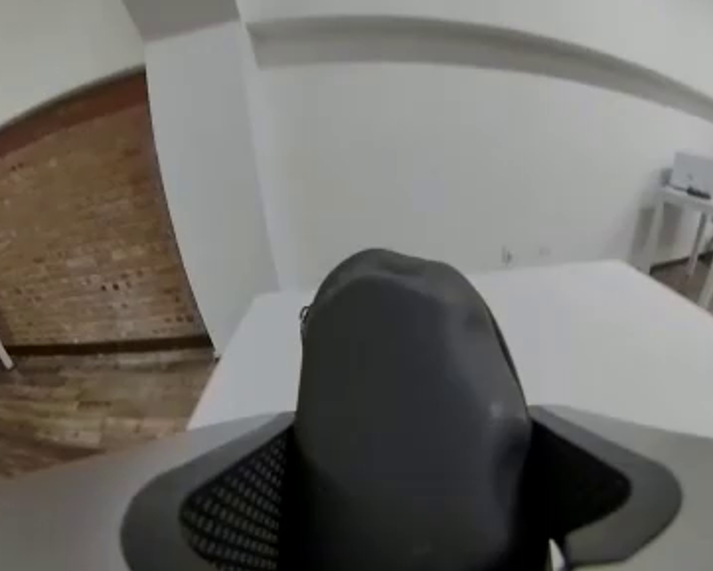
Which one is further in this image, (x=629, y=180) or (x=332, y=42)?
(x=629, y=180)

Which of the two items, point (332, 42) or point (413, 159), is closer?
point (332, 42)

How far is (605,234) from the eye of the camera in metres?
1.506

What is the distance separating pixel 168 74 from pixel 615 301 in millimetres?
1411

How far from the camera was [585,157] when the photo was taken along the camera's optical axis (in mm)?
1259

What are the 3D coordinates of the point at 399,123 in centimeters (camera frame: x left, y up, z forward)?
(-17.2, 67.6, 113.1)

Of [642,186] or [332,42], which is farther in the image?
[642,186]

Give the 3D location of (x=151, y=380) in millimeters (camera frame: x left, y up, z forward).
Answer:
(1112, -513, 1434)

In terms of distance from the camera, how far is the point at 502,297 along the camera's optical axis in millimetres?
467

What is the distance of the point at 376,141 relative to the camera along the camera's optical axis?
1.158 meters

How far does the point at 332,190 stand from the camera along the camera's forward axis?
124.2cm

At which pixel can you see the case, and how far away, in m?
(401, 382), 0.088 m

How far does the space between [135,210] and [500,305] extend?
4.869 ft

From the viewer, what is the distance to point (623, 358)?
0.986 feet

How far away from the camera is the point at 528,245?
148.0 centimetres

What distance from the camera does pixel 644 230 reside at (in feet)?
5.036

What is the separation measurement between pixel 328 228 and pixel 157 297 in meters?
0.953

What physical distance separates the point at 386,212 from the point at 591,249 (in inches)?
54.20
